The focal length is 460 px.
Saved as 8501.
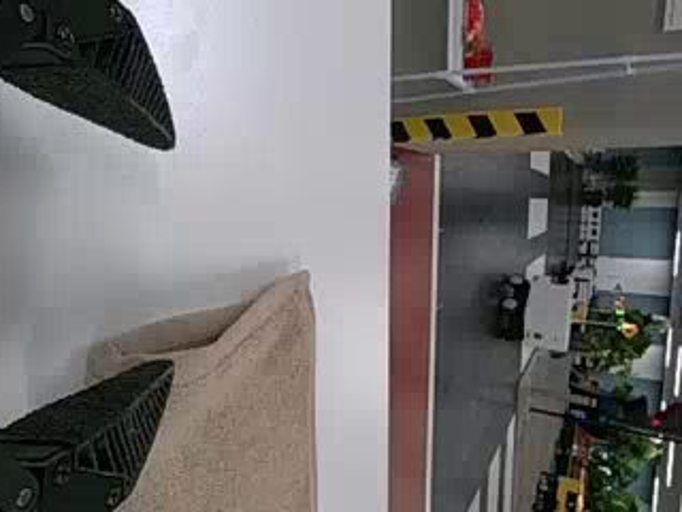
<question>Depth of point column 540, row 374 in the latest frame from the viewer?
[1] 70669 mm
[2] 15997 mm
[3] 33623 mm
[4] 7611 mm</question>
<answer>[4] 7611 mm</answer>
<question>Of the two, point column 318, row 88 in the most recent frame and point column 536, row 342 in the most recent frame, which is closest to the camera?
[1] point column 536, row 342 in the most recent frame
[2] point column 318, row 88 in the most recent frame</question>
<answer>[2] point column 318, row 88 in the most recent frame</answer>
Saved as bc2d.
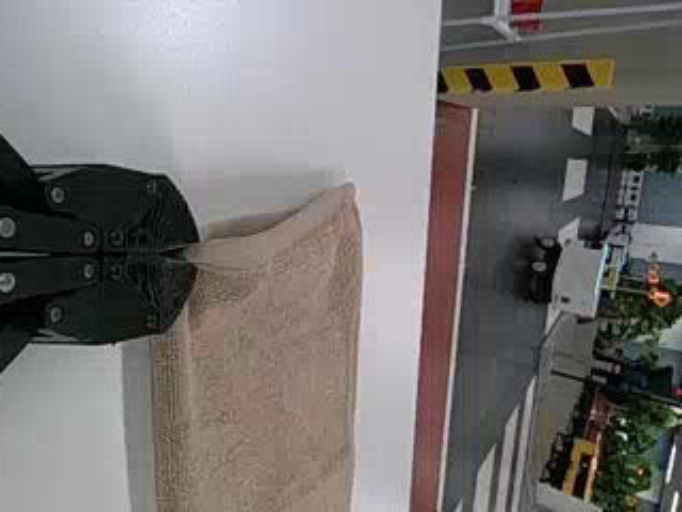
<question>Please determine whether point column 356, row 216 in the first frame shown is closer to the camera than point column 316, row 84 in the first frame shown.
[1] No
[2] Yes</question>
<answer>[1] No</answer>
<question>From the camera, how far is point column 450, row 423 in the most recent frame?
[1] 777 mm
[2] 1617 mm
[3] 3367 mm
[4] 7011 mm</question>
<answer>[3] 3367 mm</answer>
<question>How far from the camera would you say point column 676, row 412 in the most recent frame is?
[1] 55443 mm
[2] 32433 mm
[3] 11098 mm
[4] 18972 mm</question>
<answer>[3] 11098 mm</answer>
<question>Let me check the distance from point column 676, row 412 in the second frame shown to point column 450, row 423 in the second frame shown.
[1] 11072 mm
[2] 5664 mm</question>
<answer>[1] 11072 mm</answer>
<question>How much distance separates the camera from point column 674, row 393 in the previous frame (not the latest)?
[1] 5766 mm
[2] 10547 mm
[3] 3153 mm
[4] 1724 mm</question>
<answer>[2] 10547 mm</answer>
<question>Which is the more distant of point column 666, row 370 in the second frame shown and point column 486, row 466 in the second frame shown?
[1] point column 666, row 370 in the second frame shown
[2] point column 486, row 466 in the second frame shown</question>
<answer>[1] point column 666, row 370 in the second frame shown</answer>
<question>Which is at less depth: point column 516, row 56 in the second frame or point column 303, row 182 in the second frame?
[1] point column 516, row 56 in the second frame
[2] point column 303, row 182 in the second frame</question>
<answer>[2] point column 303, row 182 in the second frame</answer>
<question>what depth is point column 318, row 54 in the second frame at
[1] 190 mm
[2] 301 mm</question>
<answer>[2] 301 mm</answer>
